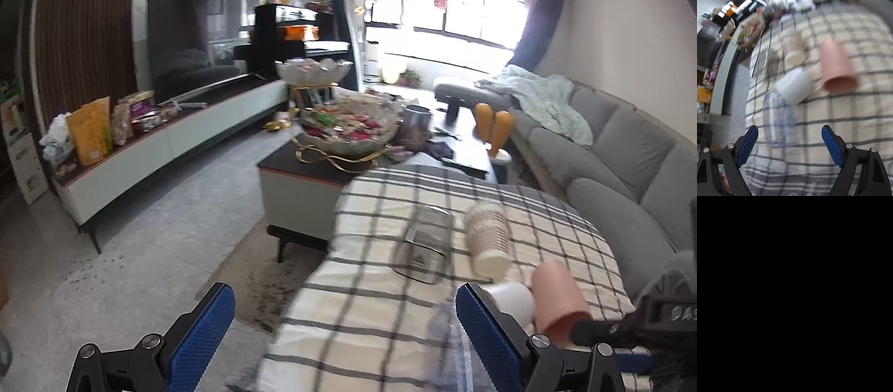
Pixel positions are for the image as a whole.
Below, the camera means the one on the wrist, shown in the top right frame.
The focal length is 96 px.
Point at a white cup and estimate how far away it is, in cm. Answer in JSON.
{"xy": [794, 87], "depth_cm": 18.2}
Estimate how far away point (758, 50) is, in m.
0.381
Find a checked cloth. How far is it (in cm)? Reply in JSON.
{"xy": [858, 118], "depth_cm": 15.8}
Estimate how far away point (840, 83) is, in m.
0.174
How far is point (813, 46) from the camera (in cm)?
24.1
